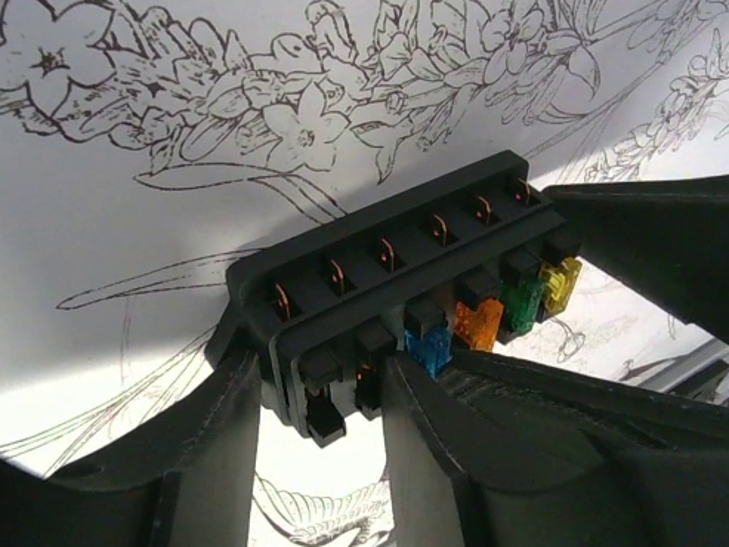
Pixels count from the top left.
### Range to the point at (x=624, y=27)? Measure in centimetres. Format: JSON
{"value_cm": 17.5}

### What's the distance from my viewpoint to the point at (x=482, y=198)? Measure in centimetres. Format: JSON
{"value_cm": 16.2}

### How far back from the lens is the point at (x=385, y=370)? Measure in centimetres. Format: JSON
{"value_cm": 13.5}

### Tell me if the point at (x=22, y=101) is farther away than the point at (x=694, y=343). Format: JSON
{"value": false}

